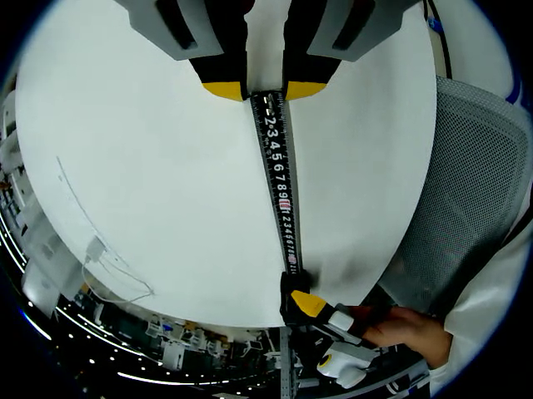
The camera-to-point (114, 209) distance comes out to 200 millimetres.
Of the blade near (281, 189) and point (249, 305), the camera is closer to the blade near (281, 189).
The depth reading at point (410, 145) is 138 millimetres.
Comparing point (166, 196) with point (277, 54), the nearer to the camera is point (277, 54).
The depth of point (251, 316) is 381 millimetres.
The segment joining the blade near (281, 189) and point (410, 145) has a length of 152 millimetres.
